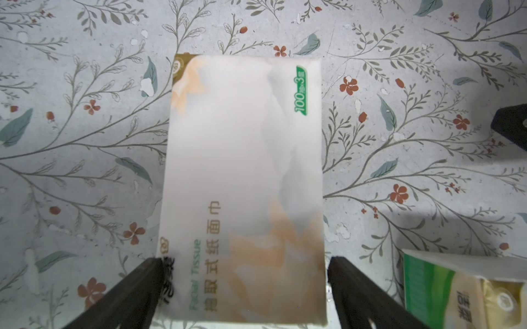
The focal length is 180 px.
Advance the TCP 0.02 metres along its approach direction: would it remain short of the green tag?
yes
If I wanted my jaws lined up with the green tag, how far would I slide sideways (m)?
right by 0.028
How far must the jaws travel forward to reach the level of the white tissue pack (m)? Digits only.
0.019
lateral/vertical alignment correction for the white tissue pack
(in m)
left by 0.003 and up by 0.039
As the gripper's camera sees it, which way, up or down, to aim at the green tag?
up
